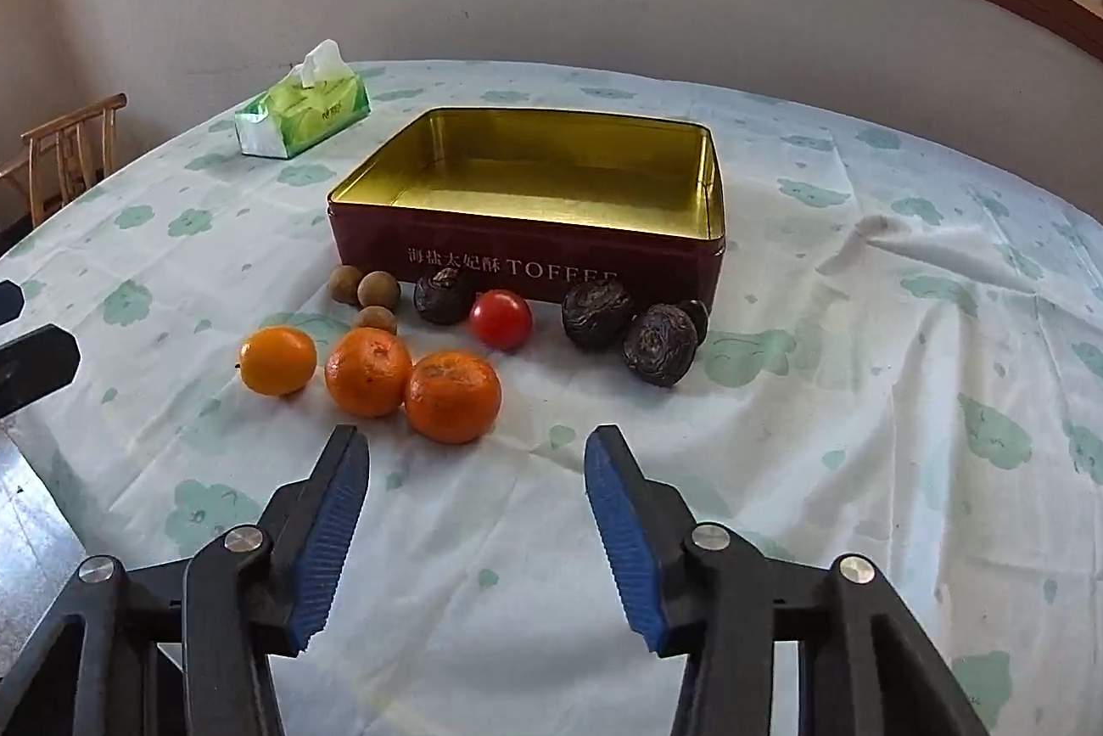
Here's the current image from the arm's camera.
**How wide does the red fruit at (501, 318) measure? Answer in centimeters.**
about 3 cm

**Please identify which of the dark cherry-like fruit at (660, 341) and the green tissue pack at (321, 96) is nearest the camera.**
the dark cherry-like fruit

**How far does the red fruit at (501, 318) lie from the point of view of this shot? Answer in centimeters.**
about 26 cm

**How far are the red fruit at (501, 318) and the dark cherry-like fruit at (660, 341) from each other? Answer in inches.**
about 3 in

